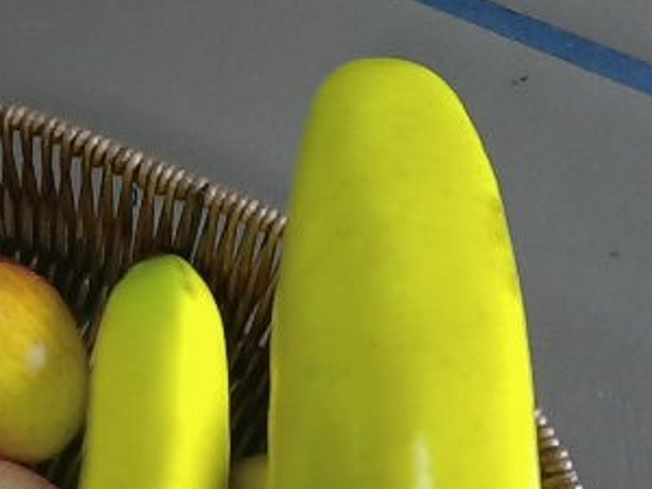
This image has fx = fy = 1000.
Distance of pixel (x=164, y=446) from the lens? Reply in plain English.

Roughly 9 inches from the viewpoint.

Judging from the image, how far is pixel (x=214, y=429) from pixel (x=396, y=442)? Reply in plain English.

5 inches

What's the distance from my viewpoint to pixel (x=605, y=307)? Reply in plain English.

Maybe 13 inches.

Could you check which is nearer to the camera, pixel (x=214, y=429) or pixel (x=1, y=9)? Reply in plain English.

Pixel (x=214, y=429) is closer to the camera.

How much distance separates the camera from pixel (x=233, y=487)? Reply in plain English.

Roughly 10 inches from the viewpoint.

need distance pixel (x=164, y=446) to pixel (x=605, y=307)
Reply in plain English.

6 inches or so.

